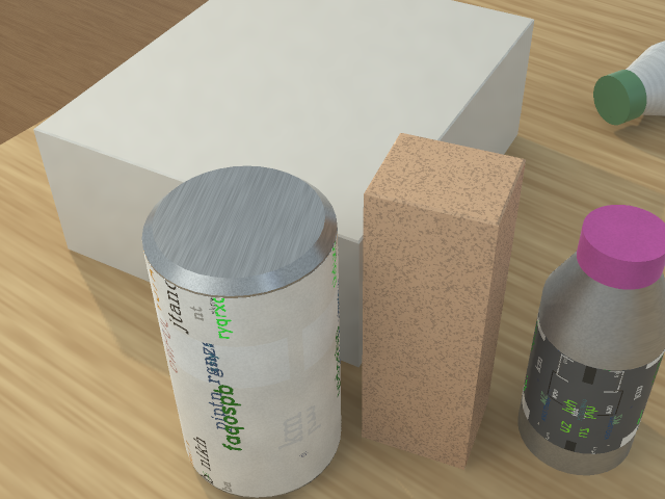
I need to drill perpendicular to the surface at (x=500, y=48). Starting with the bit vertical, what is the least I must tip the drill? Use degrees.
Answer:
~0 degrees
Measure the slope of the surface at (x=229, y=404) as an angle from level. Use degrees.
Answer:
~90 degrees
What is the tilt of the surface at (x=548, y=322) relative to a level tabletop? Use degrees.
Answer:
~89 degrees
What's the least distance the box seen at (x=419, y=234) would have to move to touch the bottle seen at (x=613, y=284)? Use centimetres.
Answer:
~1.4 cm
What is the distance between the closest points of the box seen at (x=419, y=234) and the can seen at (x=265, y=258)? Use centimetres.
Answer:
~0.9 cm
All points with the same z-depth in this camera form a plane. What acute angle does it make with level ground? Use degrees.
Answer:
~48 degrees
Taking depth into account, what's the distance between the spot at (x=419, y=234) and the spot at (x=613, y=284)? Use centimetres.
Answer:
~7.1 cm
